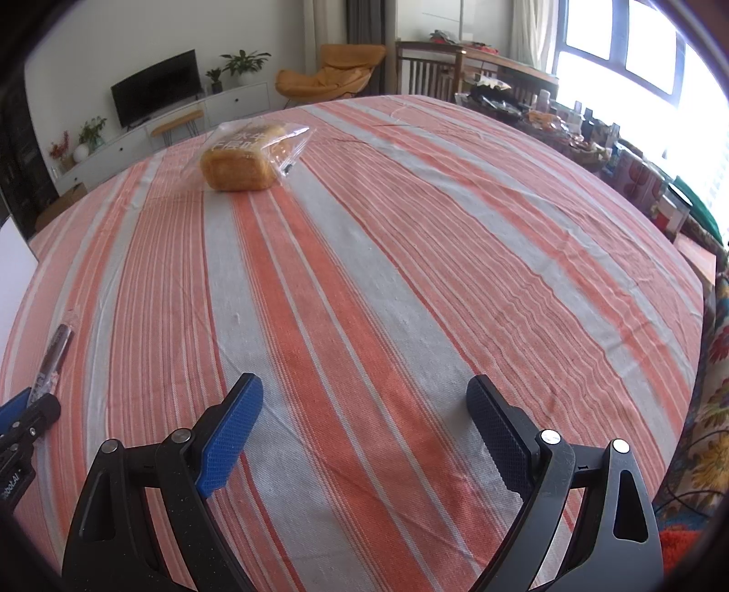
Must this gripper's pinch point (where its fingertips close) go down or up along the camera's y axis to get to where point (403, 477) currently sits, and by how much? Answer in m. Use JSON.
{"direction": "down", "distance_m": 0.033}

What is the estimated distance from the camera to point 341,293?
0.153m

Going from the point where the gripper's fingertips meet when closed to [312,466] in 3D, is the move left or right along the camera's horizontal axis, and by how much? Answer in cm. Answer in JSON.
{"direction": "left", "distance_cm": 2.0}

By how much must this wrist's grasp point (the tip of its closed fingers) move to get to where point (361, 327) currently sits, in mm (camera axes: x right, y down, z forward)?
(-1, -23, 10)

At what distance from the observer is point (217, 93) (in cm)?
179.3

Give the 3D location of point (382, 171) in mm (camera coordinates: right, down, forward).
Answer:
(20, -122, 246)

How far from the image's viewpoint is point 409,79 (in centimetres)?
175.4

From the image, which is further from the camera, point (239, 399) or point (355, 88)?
point (355, 88)

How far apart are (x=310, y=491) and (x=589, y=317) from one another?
0.611ft

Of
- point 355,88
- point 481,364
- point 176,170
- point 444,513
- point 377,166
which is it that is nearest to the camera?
point 444,513

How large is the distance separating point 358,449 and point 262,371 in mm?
57

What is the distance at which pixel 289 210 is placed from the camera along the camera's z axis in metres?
0.207

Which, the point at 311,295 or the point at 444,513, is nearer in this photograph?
the point at 444,513

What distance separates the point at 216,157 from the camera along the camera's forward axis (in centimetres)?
19.8

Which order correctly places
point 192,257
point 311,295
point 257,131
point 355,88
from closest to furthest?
point 311,295 < point 192,257 < point 257,131 < point 355,88

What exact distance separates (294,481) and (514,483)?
0.081 meters

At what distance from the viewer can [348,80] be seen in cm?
141.9

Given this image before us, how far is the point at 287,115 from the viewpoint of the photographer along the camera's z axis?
41.9 cm

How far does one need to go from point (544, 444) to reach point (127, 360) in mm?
205

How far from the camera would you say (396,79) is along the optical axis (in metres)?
1.780

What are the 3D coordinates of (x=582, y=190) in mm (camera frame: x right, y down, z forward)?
(284, -142, 255)

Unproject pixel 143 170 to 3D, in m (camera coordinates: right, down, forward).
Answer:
(-0.367, -0.221, 0.330)

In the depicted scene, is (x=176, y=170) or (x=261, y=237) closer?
(x=261, y=237)

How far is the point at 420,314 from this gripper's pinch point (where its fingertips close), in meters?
0.044

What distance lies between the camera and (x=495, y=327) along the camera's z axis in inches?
5.38

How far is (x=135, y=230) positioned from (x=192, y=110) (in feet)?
8.327

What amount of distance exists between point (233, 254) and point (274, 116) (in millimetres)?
398
